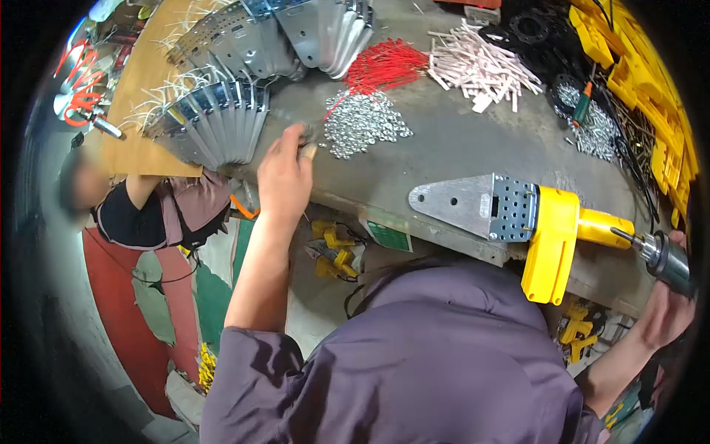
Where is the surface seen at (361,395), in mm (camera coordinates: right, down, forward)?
(2, 130, 146)

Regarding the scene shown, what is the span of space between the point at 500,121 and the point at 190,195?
39.16 inches

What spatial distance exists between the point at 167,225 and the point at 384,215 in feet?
2.807

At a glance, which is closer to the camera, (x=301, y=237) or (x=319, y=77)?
(x=319, y=77)

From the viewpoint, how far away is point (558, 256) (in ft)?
0.495

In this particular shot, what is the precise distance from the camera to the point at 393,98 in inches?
9.99

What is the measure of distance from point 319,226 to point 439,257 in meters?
0.919

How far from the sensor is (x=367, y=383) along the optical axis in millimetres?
154

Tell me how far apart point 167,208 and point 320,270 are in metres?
0.845

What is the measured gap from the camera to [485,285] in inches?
10.42

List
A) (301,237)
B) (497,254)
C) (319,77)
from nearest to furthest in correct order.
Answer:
(497,254) → (319,77) → (301,237)

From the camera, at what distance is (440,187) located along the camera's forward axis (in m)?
0.229

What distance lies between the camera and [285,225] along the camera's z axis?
274mm

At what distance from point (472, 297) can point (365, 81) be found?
1.035ft

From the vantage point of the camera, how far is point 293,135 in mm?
234

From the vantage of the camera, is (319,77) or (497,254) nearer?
(497,254)

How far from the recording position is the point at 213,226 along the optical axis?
0.869 metres

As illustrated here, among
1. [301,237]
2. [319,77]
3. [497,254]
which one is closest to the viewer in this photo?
[497,254]

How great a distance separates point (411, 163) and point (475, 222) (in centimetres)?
10.2

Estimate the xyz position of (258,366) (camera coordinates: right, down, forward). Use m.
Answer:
(-0.103, 0.139, 0.186)

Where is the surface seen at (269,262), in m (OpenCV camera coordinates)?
(-0.116, 0.040, 0.276)

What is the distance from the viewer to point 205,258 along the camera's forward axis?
1.758m
